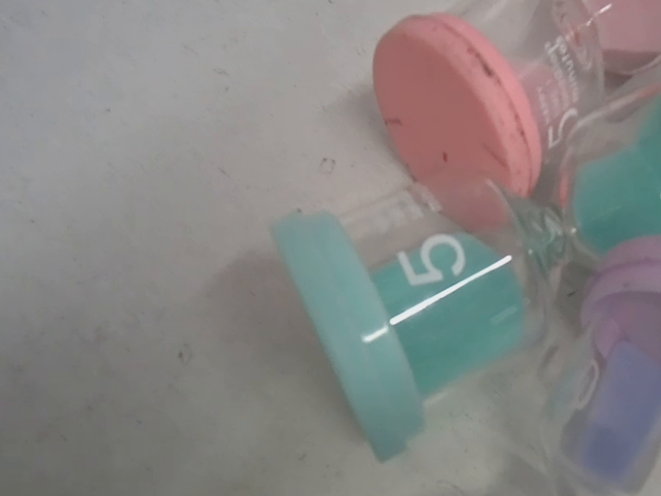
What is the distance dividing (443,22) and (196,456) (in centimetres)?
9.9

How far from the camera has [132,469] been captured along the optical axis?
0.115 metres

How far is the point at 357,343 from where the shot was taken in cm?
8.3

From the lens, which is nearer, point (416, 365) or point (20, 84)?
point (416, 365)

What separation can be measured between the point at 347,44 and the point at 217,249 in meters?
0.068

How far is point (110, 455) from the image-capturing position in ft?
0.385

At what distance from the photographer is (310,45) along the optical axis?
0.534ft

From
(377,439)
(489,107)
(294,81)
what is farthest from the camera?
(294,81)

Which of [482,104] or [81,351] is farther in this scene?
[81,351]

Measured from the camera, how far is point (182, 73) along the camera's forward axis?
0.163m

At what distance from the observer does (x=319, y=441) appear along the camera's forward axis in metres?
0.111

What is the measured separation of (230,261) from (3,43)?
89mm

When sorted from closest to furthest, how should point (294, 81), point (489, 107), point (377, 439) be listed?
point (377, 439) < point (489, 107) < point (294, 81)

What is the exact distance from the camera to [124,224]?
143mm

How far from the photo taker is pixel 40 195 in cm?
15.0

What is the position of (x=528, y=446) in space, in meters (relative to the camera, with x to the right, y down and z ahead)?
(0.042, 0.040, 0.103)

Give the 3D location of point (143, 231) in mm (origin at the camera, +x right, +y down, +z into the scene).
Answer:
(-42, -2, 141)

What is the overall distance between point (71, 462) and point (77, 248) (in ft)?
0.152

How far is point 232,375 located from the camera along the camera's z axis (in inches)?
4.76

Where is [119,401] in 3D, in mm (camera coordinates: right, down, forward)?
(-42, 31, 122)
